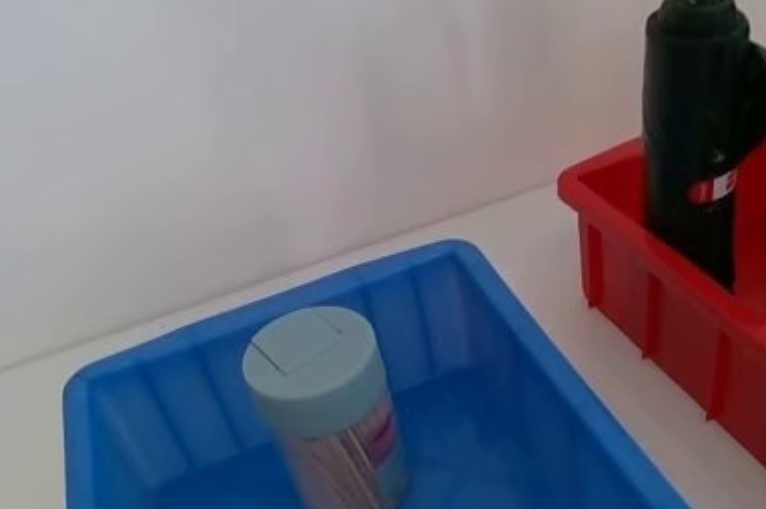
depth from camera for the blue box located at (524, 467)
Its depth is about 32.9 cm.
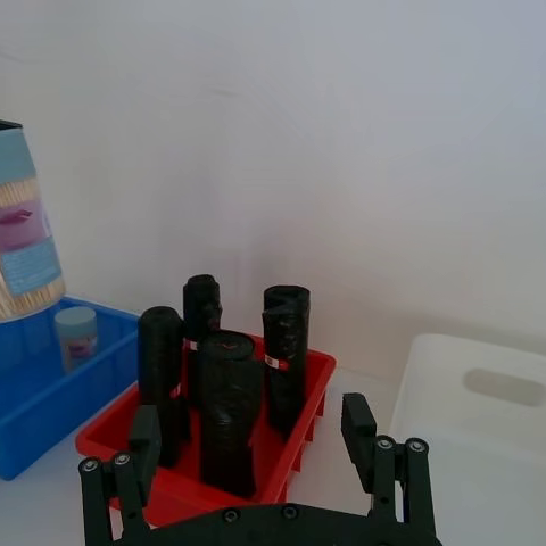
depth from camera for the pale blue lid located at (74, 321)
Its depth is about 54.8 cm.
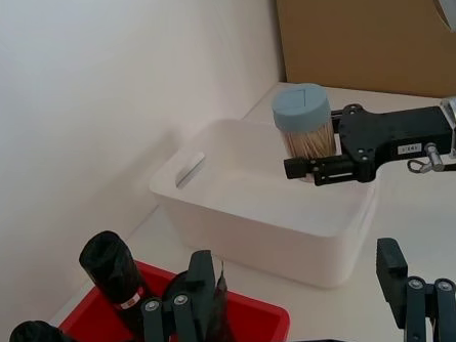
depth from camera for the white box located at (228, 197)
Its depth is about 68.8 cm.
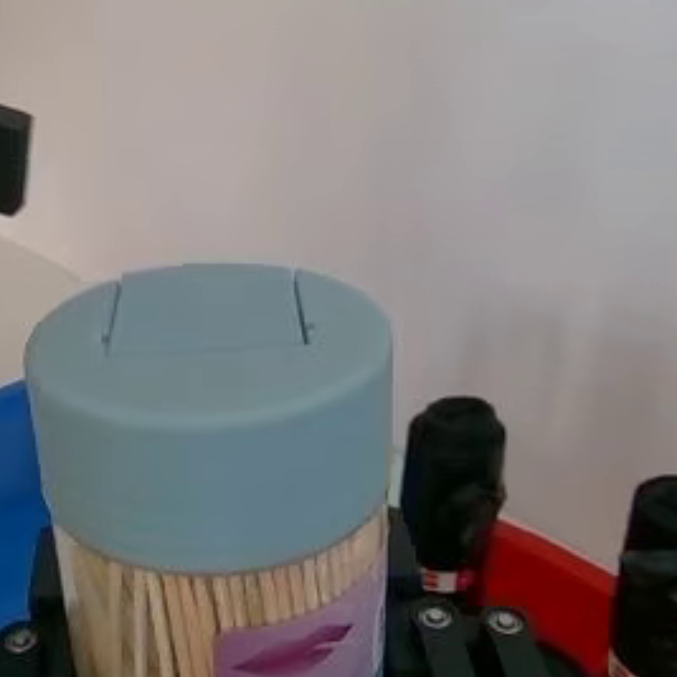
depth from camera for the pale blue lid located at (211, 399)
Its depth is about 11.0 cm.
